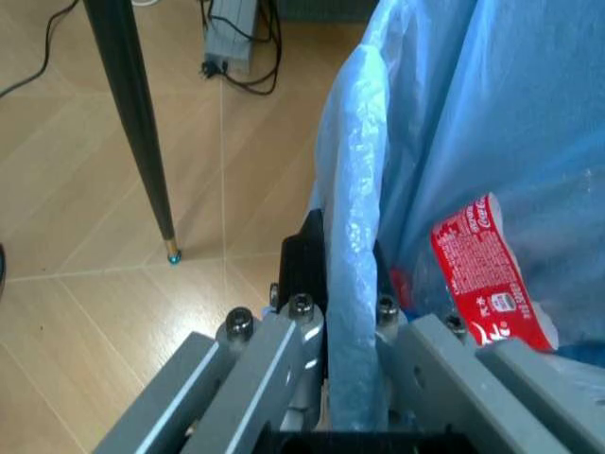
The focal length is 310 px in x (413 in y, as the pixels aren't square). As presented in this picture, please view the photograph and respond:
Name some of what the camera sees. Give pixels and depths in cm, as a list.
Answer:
- red label (482, 278): 18.3 cm

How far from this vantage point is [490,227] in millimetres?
178

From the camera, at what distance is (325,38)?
40.41 inches

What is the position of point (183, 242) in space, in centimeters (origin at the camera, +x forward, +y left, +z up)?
(78.0, 30.2, -2.6)

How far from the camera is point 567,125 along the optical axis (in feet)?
0.499

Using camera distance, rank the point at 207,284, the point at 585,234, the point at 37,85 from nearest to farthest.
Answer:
the point at 585,234
the point at 207,284
the point at 37,85

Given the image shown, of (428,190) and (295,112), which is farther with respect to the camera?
(295,112)

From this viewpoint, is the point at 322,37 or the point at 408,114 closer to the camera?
the point at 408,114

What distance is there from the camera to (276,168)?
2.860ft

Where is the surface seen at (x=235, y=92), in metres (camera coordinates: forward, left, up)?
(0.925, 0.201, 0.310)

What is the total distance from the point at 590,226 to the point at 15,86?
47.38 inches

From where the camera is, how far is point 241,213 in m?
0.821

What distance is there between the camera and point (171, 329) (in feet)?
2.358

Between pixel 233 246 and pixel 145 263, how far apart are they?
0.215m

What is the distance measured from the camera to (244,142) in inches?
34.74

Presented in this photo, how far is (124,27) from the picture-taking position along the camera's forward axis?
13.40 inches

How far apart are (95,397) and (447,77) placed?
801 mm

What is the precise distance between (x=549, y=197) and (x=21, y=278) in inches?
38.05
